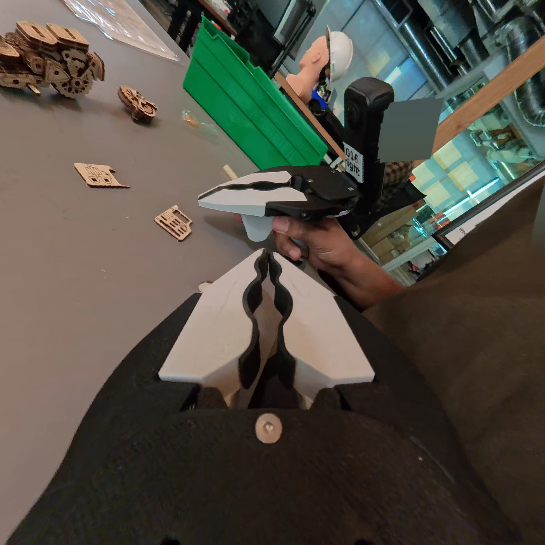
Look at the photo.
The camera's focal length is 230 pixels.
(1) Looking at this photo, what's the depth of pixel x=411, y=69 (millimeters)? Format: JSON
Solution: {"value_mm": 4824}
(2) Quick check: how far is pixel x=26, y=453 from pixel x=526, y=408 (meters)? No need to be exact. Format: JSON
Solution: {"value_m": 0.24}
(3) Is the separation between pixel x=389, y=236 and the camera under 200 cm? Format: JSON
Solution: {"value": false}
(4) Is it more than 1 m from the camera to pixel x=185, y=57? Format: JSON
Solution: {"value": false}
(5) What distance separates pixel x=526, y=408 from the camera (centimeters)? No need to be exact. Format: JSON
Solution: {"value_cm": 12}
